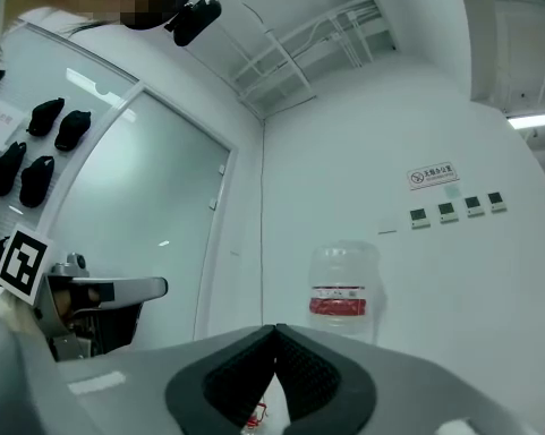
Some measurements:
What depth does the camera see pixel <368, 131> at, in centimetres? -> About 104.5 centimetres
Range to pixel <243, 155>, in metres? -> About 1.647 metres
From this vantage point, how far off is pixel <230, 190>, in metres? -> About 1.417 metres
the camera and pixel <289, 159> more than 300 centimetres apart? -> Nope
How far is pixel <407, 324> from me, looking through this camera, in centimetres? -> About 51.7 centimetres
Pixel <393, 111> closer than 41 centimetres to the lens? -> Nope
